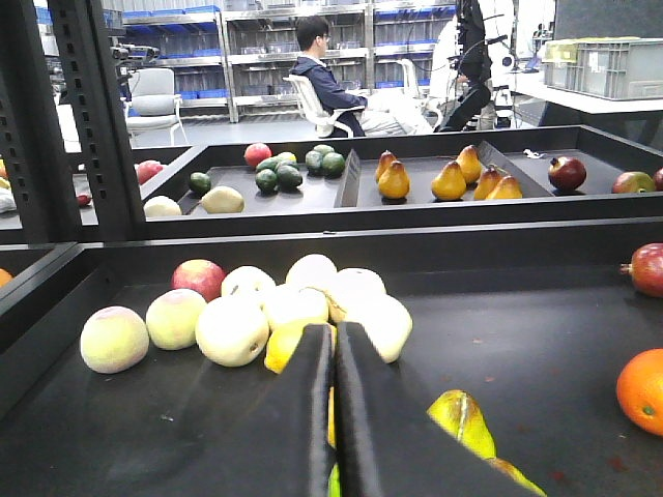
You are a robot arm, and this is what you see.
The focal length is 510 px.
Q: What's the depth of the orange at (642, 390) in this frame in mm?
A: Looks like 462 mm.
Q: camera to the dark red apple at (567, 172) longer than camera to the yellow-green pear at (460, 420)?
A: Yes.
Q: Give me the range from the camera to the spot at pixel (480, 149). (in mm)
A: The depth is 1533 mm.
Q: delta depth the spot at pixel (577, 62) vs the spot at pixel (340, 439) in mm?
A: Around 2150 mm, I think.
